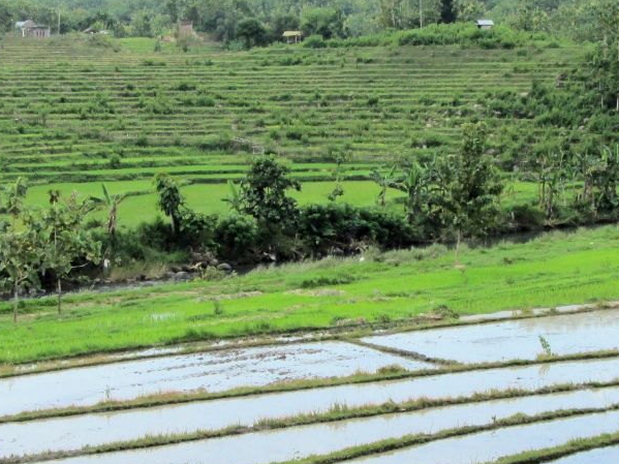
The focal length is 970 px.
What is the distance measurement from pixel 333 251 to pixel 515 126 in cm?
2181

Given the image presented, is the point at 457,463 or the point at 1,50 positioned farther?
the point at 1,50

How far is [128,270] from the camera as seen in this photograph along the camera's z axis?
106ft

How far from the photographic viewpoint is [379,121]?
55707mm

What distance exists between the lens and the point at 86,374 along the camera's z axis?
56.8 ft

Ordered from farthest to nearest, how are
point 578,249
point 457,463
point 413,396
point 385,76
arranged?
1. point 385,76
2. point 578,249
3. point 413,396
4. point 457,463

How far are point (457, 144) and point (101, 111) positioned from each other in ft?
65.7

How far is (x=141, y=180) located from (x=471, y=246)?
1597 centimetres

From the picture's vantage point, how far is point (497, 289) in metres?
23.9

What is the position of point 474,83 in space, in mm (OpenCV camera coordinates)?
(10538, -9448, 61886)

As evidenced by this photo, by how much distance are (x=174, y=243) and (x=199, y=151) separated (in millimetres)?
16746

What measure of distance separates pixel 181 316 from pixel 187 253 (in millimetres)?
11562

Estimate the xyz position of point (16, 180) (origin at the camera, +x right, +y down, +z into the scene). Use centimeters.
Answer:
(-1195, -208, 4034)

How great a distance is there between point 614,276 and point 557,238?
460 inches

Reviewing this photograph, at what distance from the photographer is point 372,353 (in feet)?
58.6

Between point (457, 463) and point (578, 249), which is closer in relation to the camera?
point (457, 463)

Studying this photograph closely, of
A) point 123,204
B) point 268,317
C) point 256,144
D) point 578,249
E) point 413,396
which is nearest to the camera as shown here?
point 413,396

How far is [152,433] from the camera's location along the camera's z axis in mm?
13275

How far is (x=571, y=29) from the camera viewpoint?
260ft

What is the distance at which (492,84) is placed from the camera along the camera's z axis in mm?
61175

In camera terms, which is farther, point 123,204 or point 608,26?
point 608,26

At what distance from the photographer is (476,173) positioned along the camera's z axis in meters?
28.6

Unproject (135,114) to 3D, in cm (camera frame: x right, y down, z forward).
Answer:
(-972, -659, 5546)
